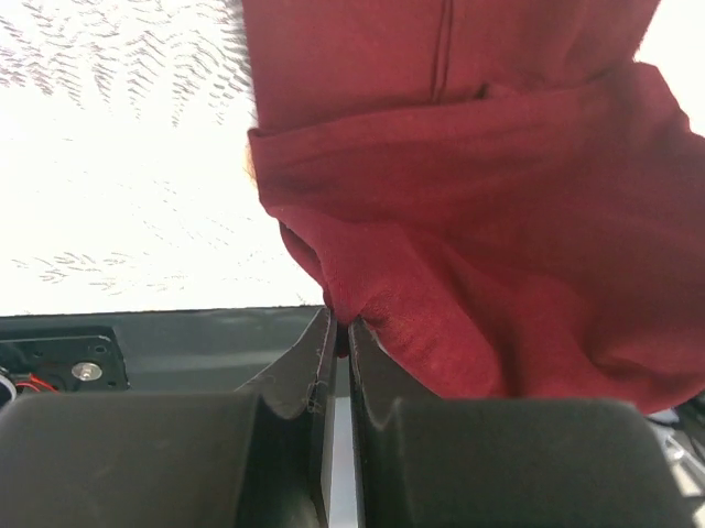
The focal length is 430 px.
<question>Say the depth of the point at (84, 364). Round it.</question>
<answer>That's 0.32 m.</answer>
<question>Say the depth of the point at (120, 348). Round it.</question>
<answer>That's 0.32 m.</answer>
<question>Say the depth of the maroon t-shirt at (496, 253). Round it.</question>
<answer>That's 0.23 m.</answer>
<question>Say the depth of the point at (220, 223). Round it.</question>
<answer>That's 0.27 m.</answer>
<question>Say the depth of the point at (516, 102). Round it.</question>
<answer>That's 0.22 m.</answer>
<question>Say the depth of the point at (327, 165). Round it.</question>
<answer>That's 0.22 m.</answer>
